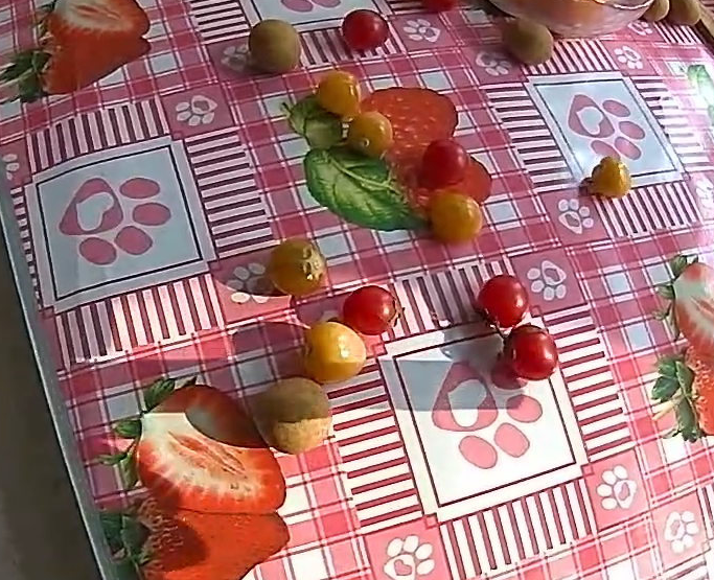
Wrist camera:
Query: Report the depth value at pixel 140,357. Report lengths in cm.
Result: It's roughly 24.6 cm from the lens.
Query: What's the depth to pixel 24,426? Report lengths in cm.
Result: Roughly 22.5 cm from the viewpoint.
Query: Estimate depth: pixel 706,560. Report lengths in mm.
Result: It's about 250 mm away.
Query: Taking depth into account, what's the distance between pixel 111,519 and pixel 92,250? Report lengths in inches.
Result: That's roughly 4.5 in.
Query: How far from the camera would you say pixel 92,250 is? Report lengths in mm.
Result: I'd estimate 260 mm.
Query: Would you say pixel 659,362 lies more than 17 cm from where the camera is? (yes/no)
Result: Yes.
